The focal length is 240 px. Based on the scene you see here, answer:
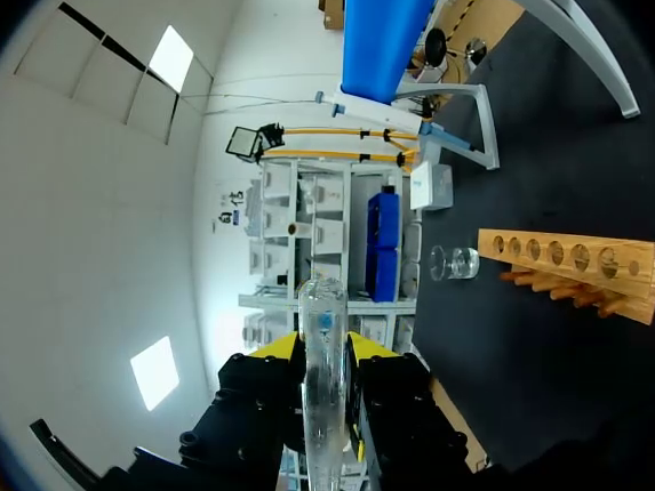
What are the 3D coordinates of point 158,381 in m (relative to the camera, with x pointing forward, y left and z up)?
(1.604, 1.619, -1.303)

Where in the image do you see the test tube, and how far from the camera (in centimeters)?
(325, 416), 11.3 centimeters

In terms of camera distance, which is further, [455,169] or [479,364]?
[455,169]

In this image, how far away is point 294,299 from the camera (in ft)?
6.199

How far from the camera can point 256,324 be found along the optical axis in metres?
1.998

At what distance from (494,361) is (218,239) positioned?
2.592 m

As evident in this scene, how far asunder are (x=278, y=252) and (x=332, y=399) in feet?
6.234

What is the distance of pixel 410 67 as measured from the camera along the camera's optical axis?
132.5 cm

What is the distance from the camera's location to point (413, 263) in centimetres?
209.0

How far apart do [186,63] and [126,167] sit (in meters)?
1.360

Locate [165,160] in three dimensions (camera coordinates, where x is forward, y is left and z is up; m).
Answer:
(1.836, 1.559, 0.828)

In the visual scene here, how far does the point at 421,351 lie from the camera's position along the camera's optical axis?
24.77 inches

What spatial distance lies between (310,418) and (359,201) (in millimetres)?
2348

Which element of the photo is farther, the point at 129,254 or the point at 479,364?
the point at 129,254

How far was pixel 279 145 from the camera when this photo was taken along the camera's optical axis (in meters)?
2.059

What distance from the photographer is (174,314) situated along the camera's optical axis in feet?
6.879

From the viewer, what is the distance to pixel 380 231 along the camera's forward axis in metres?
1.775

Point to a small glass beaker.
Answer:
(453, 263)
